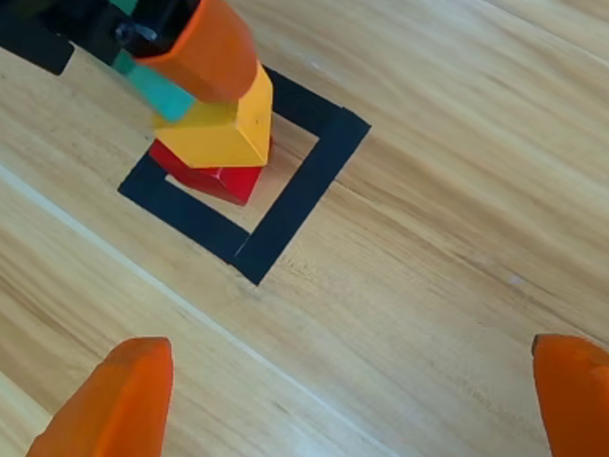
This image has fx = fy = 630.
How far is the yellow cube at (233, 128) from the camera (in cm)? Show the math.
Real size ≈ 4.8 cm
Edge pixels: (176, 156), (271, 110)
Size in pixels = √((271 − 176)² + (156 − 110)²) = 106 px
Depth = focal length × real size / size in pixels = 630 × 4.8 / 106 = 28.5 cm
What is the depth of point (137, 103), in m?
0.356
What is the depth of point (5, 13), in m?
0.161
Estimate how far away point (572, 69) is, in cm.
31.0
